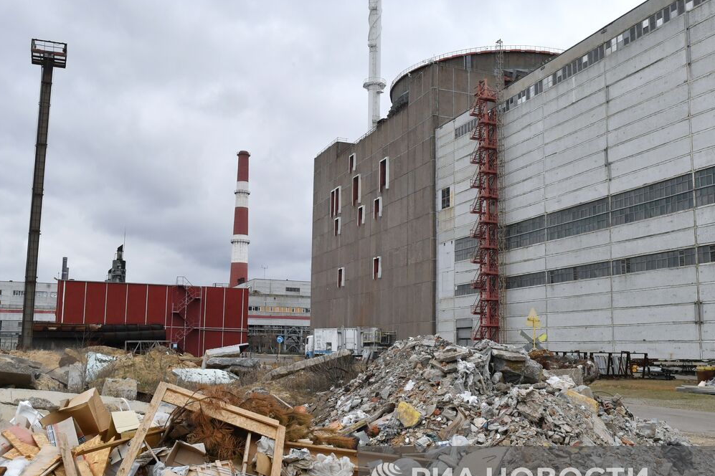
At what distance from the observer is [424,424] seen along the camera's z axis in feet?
26.0

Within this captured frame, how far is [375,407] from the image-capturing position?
961cm

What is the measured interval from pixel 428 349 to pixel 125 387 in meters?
6.22

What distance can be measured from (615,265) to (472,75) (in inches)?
715

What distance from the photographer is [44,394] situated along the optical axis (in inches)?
369

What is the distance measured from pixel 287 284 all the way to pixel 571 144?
54343 mm

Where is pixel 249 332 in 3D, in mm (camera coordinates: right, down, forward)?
(-11133, 9877, 59133)

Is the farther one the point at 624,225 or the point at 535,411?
the point at 624,225

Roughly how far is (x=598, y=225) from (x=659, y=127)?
486 cm

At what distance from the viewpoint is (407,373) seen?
10398 mm

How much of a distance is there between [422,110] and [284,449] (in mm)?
34685

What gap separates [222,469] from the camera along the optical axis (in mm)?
5157

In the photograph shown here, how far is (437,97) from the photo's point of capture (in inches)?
1477

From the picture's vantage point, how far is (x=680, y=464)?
652 cm

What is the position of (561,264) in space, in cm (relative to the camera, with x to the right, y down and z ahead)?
(1004, 131, 2820)

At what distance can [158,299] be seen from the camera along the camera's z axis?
35.7 meters

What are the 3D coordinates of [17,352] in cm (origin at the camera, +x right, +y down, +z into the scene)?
(-1303, 440, 2184)

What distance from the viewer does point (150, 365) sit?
17.9 meters

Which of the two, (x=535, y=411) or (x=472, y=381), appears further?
(x=472, y=381)

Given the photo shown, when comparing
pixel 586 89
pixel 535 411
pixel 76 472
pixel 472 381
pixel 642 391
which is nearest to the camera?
pixel 76 472

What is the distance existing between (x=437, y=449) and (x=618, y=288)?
68.7 ft

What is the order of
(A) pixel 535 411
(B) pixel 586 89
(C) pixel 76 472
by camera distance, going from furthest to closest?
(B) pixel 586 89
(A) pixel 535 411
(C) pixel 76 472

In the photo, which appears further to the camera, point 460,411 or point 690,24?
point 690,24
